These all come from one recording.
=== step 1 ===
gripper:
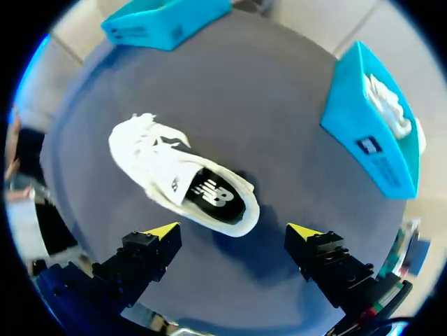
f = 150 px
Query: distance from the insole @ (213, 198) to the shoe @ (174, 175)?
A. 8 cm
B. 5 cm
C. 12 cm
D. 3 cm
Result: A.
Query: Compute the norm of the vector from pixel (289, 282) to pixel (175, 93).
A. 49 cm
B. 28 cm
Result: A.
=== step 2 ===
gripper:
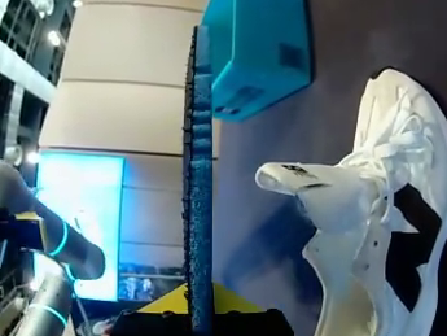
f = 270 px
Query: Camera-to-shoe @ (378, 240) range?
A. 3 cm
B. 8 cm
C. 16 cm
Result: C.
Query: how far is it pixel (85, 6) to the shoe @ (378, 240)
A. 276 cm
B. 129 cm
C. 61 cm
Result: A.
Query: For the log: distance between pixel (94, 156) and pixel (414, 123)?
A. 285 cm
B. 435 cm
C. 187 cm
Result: C.
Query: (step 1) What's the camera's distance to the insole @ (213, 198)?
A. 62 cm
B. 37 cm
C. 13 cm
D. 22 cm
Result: D.
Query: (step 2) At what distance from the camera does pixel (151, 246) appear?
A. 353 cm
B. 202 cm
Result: B.
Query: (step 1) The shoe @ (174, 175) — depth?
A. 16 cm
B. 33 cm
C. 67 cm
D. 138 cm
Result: A.
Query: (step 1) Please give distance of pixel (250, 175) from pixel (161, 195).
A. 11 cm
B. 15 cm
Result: B.
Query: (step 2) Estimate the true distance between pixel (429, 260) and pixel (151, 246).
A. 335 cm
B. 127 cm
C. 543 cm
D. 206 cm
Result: D.
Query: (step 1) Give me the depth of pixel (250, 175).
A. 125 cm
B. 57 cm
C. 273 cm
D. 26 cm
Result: D.
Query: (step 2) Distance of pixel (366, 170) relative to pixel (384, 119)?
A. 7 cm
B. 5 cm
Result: B.
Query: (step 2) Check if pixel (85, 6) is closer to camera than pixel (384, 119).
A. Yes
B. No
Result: B.
